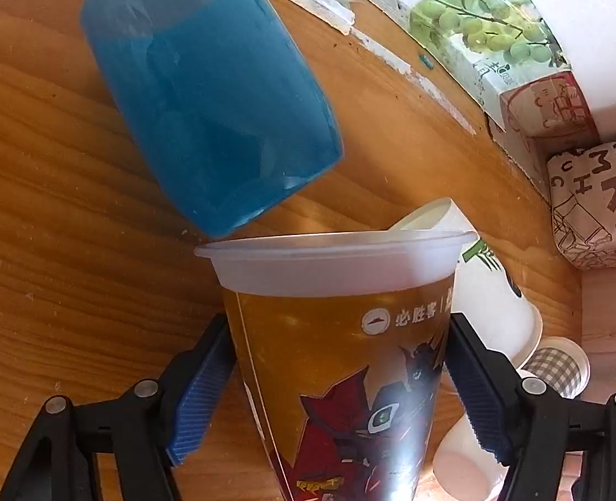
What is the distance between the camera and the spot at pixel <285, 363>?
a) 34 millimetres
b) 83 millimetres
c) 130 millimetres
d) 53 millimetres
b) 83 millimetres

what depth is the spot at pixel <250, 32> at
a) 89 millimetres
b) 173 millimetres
a) 89 millimetres

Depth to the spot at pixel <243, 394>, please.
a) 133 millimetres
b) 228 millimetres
a) 133 millimetres

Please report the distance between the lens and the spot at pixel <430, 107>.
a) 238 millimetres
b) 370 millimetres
a) 238 millimetres

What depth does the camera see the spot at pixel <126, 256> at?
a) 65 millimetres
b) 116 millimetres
b) 116 millimetres

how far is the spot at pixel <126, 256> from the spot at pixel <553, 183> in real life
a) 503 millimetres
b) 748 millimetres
a) 503 millimetres

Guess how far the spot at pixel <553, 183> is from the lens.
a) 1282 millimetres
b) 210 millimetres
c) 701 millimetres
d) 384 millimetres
d) 384 millimetres

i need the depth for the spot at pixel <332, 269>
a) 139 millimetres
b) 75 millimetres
b) 75 millimetres

